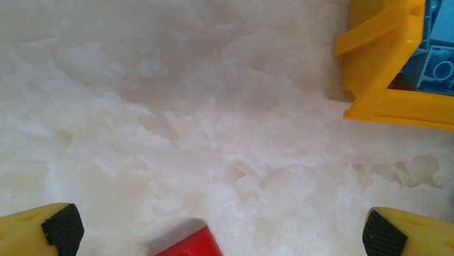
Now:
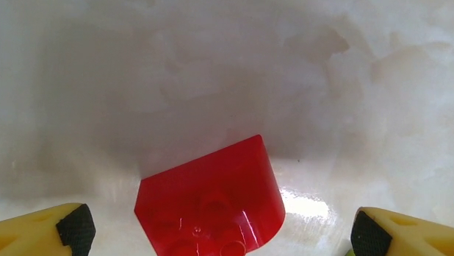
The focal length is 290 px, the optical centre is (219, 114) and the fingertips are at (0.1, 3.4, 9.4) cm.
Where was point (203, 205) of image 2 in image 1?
out of view
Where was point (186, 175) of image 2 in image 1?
[170, 252]
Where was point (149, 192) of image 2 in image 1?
out of view
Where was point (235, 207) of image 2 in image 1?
out of view
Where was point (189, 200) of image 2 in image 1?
out of view
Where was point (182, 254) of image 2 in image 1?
out of view
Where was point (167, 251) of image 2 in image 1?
out of view
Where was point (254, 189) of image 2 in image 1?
[204, 255]
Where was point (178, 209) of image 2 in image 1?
out of view
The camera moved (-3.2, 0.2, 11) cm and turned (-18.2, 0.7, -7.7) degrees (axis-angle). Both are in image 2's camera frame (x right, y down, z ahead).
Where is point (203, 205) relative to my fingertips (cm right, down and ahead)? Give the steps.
Same point in image 1: out of view, so can't triangulate
Estimated depth ~ 8.8 cm
Right of the camera = (x - centre x) * depth / focal length = (203 - 219) * 8.8 / 290 = -0.5 cm
Down from the camera = (y - centre y) * depth / focal length = (205 - 114) * 8.8 / 290 = 2.8 cm
Offset = (right, down, depth) - fingertips = (-0.5, 2.8, 8.8) - (0.1, 3.4, 9.4) = (-0.6, -0.6, -0.6) cm
Between the fingers? yes
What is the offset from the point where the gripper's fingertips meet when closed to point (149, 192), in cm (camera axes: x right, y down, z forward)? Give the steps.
Same point in image 1: out of view, so can't triangulate
Estimated depth ~ 9.5 cm
Right of the camera = (x - centre x) * depth / focal length = (149 - 219) * 9.5 / 290 = -2.3 cm
Down from the camera = (y - centre y) * depth / focal length = (192 - 114) * 9.5 / 290 = 2.6 cm
Offset = (right, down, depth) - fingertips = (-2.3, 2.6, 9.5) - (0.1, 3.4, 9.4) = (-2.4, -0.8, 0.1) cm
Between the fingers? maybe
